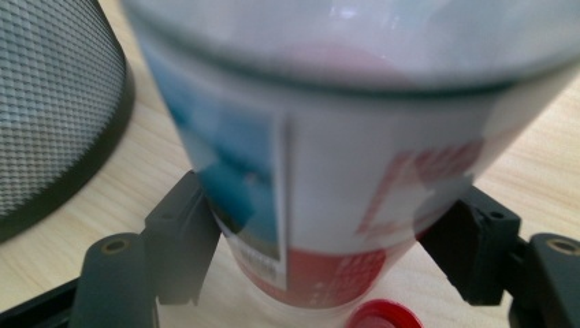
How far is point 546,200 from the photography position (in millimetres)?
159

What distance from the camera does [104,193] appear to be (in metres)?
0.164

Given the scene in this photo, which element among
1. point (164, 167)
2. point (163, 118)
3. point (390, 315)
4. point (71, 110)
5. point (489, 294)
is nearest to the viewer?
point (489, 294)

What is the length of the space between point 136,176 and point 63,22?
0.081 meters

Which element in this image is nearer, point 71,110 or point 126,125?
point 71,110

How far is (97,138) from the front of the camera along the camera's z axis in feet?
0.546

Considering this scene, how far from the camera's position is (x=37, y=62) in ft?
0.408

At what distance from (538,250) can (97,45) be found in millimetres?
199

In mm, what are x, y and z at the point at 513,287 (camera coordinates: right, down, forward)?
(52, 29, 68)

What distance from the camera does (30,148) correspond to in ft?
0.441

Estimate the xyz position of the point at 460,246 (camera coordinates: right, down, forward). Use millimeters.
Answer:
(44, 22, 77)

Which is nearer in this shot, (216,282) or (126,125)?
(216,282)

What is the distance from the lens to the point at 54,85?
13.4cm

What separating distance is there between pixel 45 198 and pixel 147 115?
0.240ft

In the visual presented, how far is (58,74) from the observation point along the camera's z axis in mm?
134

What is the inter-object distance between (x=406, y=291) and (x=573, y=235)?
9.2cm

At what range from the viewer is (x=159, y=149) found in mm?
180
